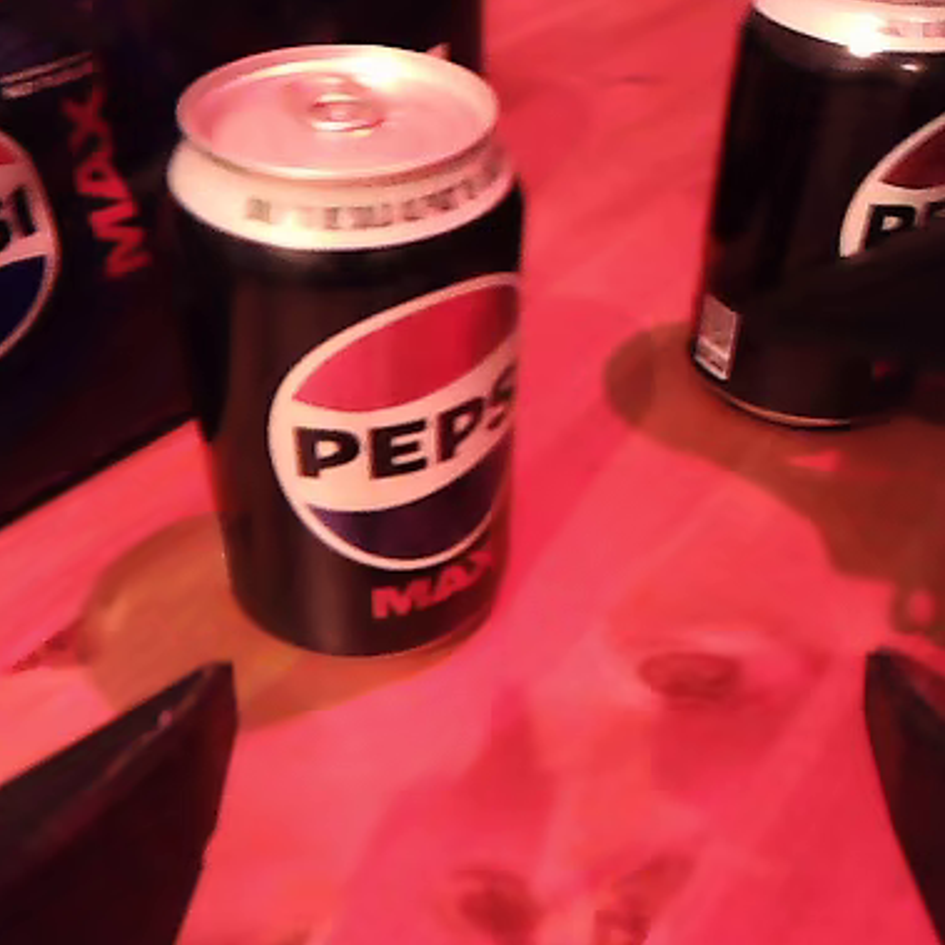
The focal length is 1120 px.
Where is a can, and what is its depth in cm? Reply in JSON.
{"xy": [345, 193], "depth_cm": 17.9}
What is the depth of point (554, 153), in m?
0.450
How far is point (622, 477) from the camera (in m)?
0.298
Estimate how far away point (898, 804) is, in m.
0.121
